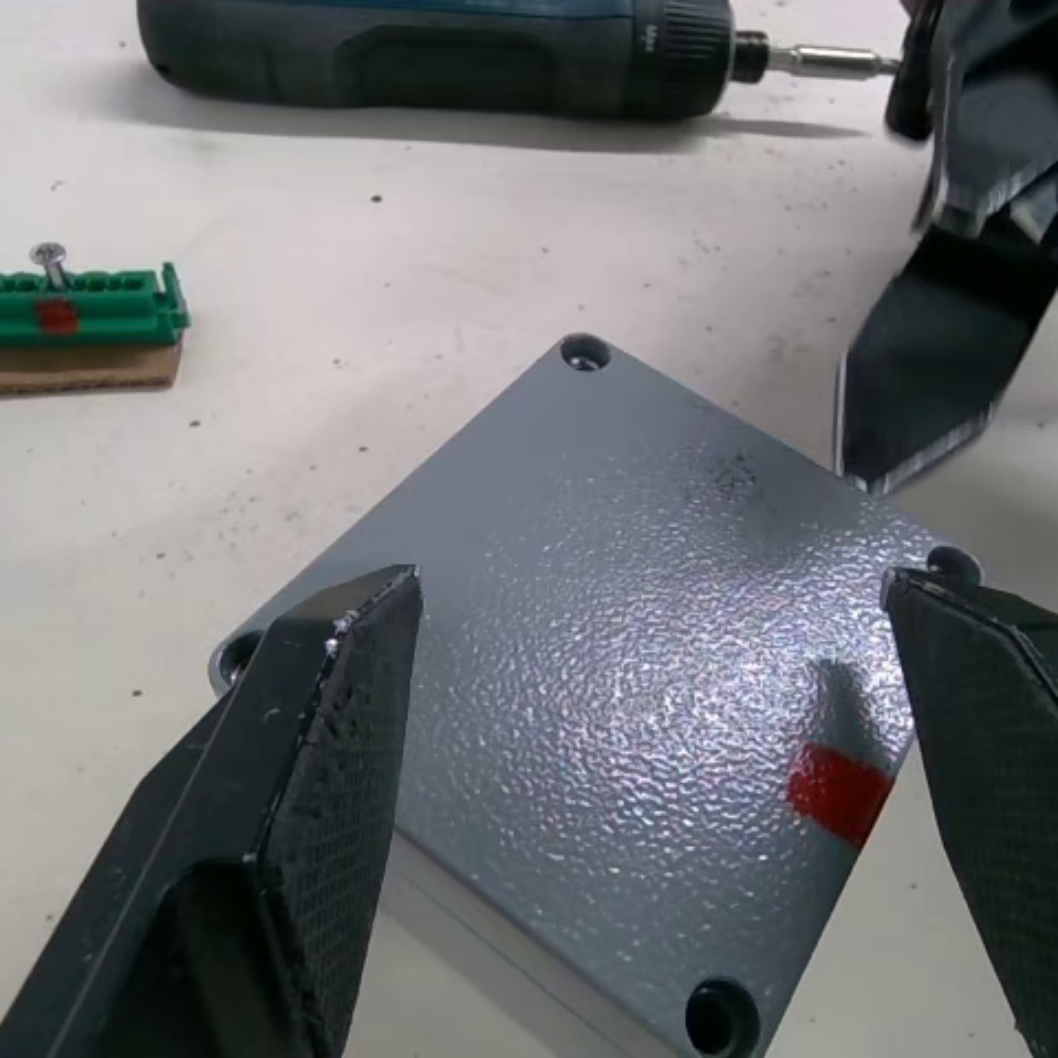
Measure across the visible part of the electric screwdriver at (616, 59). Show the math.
Real span ≈ 23.0 cm
Opposite edges: (150, 59), (884, 59)
Span in pixels = 884 − 150 = 734 px
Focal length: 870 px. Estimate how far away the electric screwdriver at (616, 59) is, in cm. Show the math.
Distance from the camera = focal length × real span ÷ span in pixels = 870 × 23.0 ÷ 734 = 27.3 cm
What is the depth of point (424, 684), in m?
0.102
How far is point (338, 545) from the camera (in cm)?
11.4
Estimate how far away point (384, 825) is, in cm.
8.2
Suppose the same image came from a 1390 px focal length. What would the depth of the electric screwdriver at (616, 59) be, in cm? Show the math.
Distance from the camera = focal length × real span ÷ span in pixels = 1390 × 23.0 ÷ 734 = 43.6 cm
